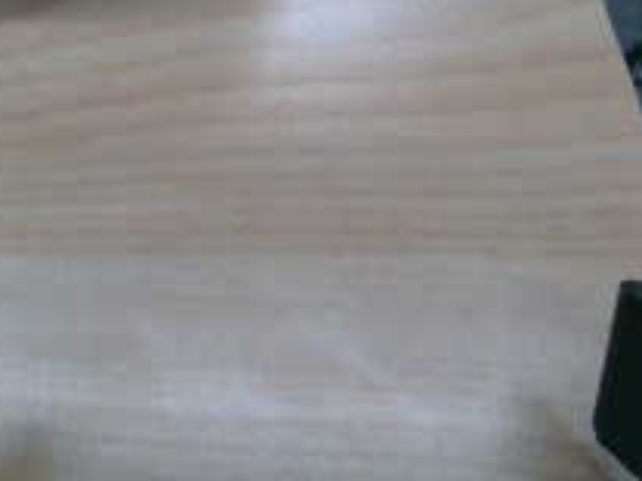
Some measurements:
Q1. Does the camera see the spot at (483, 140) at a greater distance than the spot at (591, 374)?
A1. Yes

Q2. What's the distance from my viewpoint to the spot at (442, 300)?
A2. 0.118 meters

Q3. distance camera the spot at (470, 383)
A3. 0.111 meters

